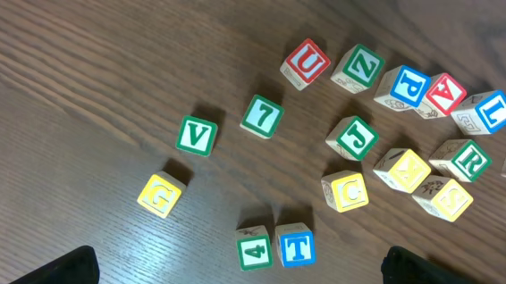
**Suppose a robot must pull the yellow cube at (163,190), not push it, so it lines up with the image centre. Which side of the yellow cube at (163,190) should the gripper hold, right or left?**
right

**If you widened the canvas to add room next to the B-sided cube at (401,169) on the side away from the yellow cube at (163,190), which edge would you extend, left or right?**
right

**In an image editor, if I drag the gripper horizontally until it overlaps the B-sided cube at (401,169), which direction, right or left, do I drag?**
right

